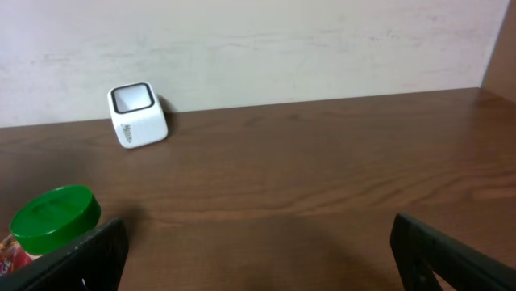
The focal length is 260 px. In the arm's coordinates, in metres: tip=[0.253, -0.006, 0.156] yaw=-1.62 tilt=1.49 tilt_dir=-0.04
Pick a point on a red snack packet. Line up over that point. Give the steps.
Red snack packet: pixel (14, 258)
Going straight down, the gripper lands: below the image
Offset right in the image ~ -0.265 m
Offset up in the image ~ 0.110 m
Image right, in the arm's axes = (cos(yaw), sin(yaw)) = (cos(-1.62), sin(-1.62)) = (-0.049, -0.999)
Image up, in the arm's axes = (-sin(yaw), cos(yaw)) = (0.999, -0.049)
Move = offset right * image right + offset up * image up = -0.265 * (-0.049, -0.999) + 0.110 * (0.999, -0.049) = (0.123, 0.259) m
Goal = tip + move = (0.253, -0.006) + (0.123, 0.259) = (0.376, 0.253) m
Length of the move = sqrt(0.123**2 + 0.259**2) = 0.287 m
Lined up to begin with (within 0.02 m)? 0.287 >= 0.02, so no
